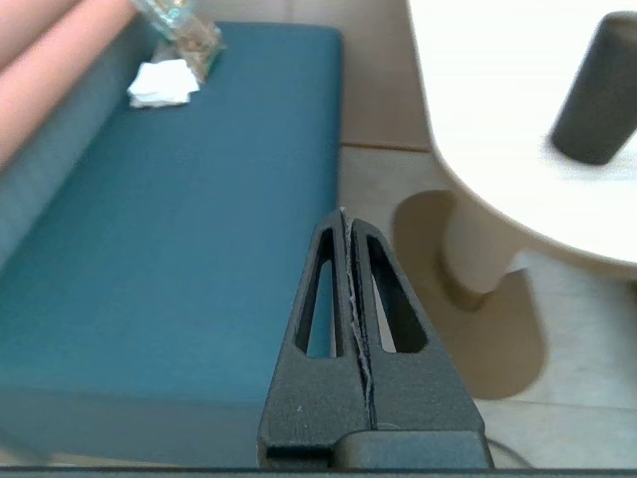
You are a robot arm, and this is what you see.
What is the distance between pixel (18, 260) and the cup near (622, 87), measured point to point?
Around 81 centimetres.

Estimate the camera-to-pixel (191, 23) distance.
Roughly 104 centimetres from the viewpoint.

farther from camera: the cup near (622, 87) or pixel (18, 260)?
Pixel (18, 260) is further.

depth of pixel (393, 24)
It's 135 centimetres away.

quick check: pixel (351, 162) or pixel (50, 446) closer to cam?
Going with pixel (50, 446).

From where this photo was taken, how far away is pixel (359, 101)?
About 156 centimetres.

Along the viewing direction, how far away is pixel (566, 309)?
It's roughly 121 centimetres from the lens.

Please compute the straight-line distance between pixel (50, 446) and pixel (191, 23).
Estimated: 96 centimetres.

